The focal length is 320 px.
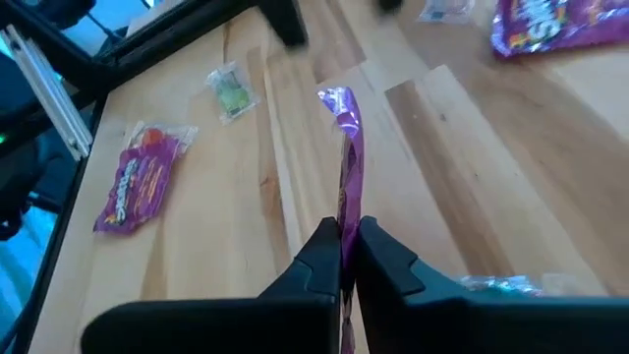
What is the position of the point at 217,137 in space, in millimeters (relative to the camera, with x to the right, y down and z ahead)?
(-87, -35, 276)

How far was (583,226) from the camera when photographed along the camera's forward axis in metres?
0.137

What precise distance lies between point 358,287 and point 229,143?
0.204 metres

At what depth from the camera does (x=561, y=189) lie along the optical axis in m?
0.148

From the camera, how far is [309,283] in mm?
63

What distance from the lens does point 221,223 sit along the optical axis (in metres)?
0.225

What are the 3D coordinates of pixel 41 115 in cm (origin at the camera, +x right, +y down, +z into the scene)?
(-38.0, -8.6, 43.6)

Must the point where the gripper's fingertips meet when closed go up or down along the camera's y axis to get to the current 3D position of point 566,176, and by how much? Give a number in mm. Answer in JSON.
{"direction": "up", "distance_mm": 19}

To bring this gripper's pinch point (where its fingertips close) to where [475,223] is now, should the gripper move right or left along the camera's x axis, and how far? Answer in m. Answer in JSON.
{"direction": "right", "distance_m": 0.066}

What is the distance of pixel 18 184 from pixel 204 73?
120.0cm

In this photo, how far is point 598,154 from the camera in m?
0.149

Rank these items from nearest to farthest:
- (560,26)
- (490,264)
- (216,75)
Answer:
1. (490,264)
2. (560,26)
3. (216,75)

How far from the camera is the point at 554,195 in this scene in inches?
5.82

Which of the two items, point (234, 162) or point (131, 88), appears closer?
point (234, 162)

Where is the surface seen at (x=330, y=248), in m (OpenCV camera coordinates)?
(0.003, 0.017, 0.080)

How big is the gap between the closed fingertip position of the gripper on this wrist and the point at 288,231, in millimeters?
96

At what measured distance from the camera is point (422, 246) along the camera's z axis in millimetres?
162

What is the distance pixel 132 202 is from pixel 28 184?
125.0 centimetres

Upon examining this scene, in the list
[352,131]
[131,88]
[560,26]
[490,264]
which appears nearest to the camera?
[352,131]

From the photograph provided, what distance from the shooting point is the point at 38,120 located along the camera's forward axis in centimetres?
44.0

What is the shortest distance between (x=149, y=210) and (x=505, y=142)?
0.845 feet

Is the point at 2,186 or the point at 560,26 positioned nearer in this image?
the point at 560,26

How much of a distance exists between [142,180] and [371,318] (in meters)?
0.260

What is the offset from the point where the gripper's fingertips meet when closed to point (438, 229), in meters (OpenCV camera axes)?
(0.051, 0.008, 0.053)

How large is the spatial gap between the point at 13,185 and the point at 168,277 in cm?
127.6

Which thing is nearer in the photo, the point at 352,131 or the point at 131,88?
the point at 352,131

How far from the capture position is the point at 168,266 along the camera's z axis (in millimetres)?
226
